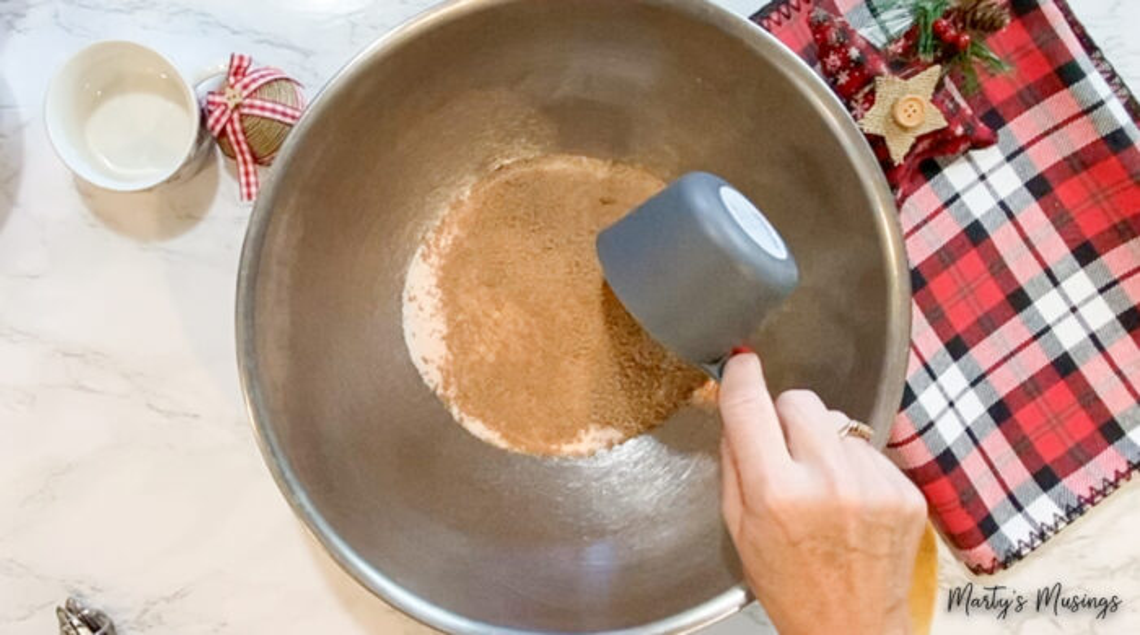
> Compute the depth of the gray measuring scoop in camera coordinates.
73.7 cm
> How long do you think the red and white checkered ribbon bow is?
7.3 cm
> I'd like to know the width of the gray measuring scoop.
8.1 cm
> Where along the depth axis is the red and white checkered ribbon bow, counting from the camera?
79.9 cm
> Let me check the distance from the gray measuring scoop at <697, 267> to the red and white checkered ribbon bow at <241, 105>.
24.9 cm
